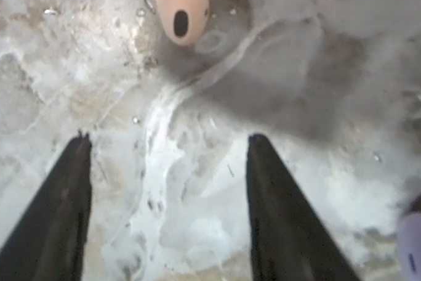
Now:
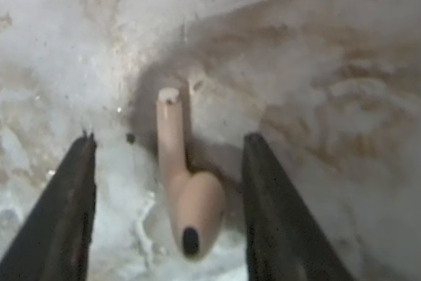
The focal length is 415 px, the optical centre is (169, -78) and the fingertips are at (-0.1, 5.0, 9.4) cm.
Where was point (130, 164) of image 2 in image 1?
out of view
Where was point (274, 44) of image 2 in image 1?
out of view
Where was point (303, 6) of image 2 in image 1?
out of view
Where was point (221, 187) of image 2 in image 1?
out of view
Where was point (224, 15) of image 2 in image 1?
out of view
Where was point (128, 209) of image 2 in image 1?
[121, 31]
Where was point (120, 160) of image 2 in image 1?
out of view
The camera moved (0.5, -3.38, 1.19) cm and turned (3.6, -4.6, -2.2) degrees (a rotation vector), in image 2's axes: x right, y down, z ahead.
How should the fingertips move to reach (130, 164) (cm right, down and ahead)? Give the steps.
Same point in image 1: out of view, so can't triangulate
Depth by eye ≈ 10.8 cm
Right of the camera ≈ -1.0 cm
Down from the camera ≈ 5.9 cm
From the fingertips = (right, down, depth) - fingertips = (-1.0, 5.9, 10.8) - (-0.1, 5.0, 9.4) = (-0.9, 0.9, 1.4) cm
Would the fingertips close on that exact spot? maybe
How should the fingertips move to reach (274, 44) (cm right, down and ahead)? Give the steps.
Same point in image 1: out of view, so can't triangulate
Depth by eye ≈ 9.3 cm
Right of the camera = (x - centre x) × depth / focal length = (274 - 169) × 9.3 / 415 = 2.4 cm
Down from the camera = (y - centre y) × depth / focal length = (44 - (-78)) × 9.3 / 415 = 2.7 cm
From the fingertips = (right, down, depth) - fingertips = (2.4, 2.7, 9.3) - (-0.1, 5.0, 9.4) = (2.5, -2.3, -0.1) cm
Would the fingertips close on that exact spot? no
